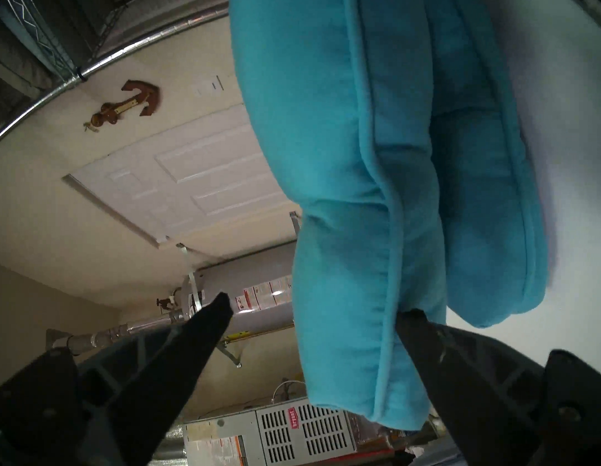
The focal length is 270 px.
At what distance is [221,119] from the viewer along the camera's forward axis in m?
1.19

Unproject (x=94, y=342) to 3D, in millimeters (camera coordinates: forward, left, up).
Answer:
(1819, 1567, -817)

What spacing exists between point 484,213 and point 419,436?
1.71m

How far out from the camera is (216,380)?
223.6 cm

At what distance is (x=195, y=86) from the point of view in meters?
1.01

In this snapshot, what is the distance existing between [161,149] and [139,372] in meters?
1.40

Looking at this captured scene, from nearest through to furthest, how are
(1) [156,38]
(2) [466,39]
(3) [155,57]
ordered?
(2) [466,39], (1) [156,38], (3) [155,57]

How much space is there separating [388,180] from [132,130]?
1.30 m

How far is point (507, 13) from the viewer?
0.15 meters

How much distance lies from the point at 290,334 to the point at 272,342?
181 mm

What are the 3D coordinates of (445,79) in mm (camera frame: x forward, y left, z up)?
(172, -100, 107)

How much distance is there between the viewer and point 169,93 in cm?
100.4

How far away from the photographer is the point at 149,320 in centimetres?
215.1

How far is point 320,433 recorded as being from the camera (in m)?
1.34

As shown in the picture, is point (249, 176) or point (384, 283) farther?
point (249, 176)

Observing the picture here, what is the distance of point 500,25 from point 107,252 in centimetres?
225.5

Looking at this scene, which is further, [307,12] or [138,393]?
[307,12]

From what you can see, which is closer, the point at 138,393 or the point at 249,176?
the point at 138,393

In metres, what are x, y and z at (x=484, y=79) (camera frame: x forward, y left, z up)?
(0.164, -0.125, 0.107)

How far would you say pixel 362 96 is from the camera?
0.11m

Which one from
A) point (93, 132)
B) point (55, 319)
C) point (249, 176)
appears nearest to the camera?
point (93, 132)

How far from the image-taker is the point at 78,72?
0.42m

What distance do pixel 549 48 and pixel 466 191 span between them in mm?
116
